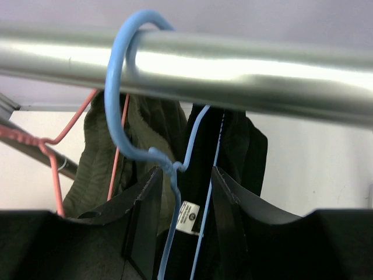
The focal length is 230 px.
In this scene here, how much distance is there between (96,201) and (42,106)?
670 mm

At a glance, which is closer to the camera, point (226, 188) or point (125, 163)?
point (226, 188)

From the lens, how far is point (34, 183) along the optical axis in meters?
0.640

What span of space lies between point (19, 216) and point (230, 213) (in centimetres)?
6.4

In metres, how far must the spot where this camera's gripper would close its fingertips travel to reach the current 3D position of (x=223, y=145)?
0.079

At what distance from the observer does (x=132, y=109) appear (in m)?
0.281

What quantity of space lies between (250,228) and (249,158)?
52.3 centimetres

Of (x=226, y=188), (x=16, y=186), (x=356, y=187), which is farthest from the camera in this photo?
(x=16, y=186)

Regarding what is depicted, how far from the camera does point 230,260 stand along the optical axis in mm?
86

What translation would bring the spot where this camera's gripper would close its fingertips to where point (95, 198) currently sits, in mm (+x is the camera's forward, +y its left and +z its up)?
(117, 107, -46)

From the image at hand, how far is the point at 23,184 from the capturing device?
2.107 ft

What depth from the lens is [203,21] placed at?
1.397 feet

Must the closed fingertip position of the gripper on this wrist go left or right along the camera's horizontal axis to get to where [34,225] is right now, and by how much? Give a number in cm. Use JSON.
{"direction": "left", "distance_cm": 2.1}

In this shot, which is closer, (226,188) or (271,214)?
(271,214)

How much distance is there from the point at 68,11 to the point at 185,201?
0.436 metres

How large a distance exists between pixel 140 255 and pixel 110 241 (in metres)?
0.035

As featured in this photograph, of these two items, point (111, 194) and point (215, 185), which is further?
point (111, 194)

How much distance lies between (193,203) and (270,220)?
0.625ft

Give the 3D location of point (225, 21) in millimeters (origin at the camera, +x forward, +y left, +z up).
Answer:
(420, -69, 224)

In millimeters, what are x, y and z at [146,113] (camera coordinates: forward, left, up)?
(303, 56, 39)

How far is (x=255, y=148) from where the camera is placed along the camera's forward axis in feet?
1.889

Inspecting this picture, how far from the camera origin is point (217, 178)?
0.121 metres

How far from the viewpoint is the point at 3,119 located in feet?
0.651

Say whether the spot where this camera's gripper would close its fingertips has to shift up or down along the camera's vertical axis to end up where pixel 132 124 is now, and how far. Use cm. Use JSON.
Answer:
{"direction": "up", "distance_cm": 4.3}

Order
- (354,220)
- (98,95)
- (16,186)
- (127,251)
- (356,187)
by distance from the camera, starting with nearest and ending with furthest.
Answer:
(354,220)
(127,251)
(98,95)
(356,187)
(16,186)

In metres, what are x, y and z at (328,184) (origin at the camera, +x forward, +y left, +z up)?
(0.535, -0.332, -0.098)

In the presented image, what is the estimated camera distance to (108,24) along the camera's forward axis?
452mm
